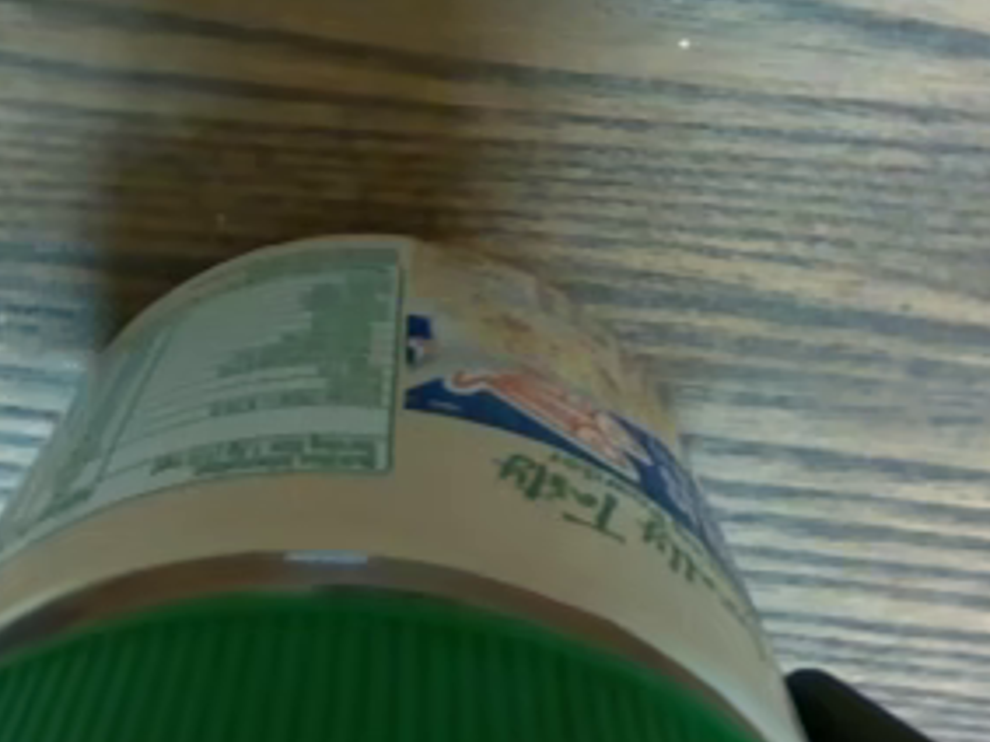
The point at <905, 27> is 0.0 inches above the tabletop.
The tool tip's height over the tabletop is 1.4 inches.
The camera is 4.3 inches above the tabletop.
